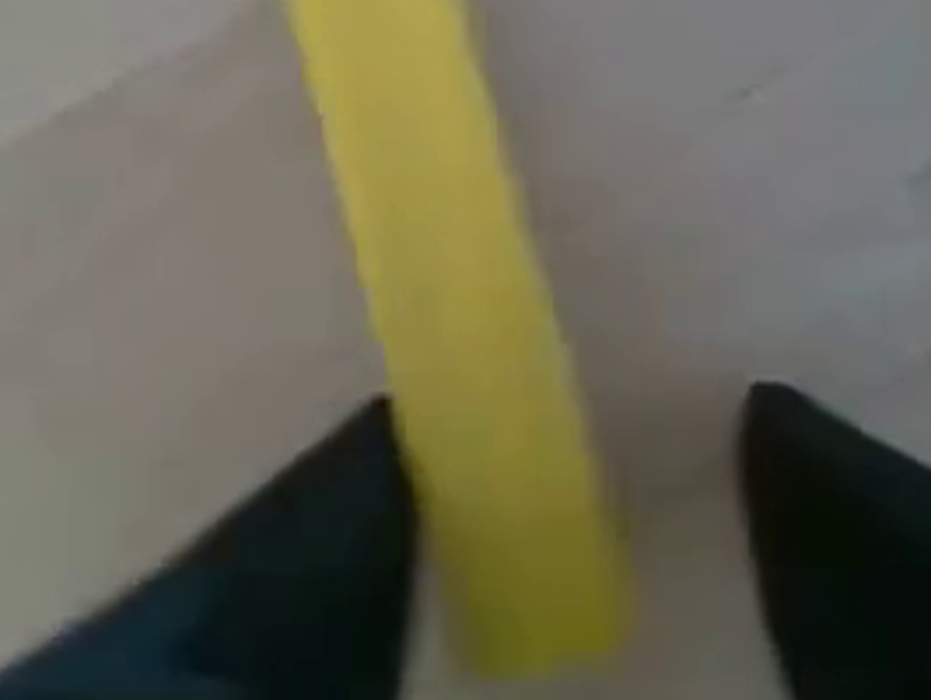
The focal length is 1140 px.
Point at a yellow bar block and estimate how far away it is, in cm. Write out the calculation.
Position in the image: (432, 246)
Edge pixels: (355, 262), (527, 215)
Size in the image = √((527 − 355)² + (262 − 215)²) = 178 px
Physical size ≈ 1.4 cm
Distance = focal length × physical size ÷ size in the image = 1140 × 1.4 ÷ 178 = 9.0 cm
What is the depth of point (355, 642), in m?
0.062
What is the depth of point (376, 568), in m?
0.069
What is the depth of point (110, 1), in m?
0.104
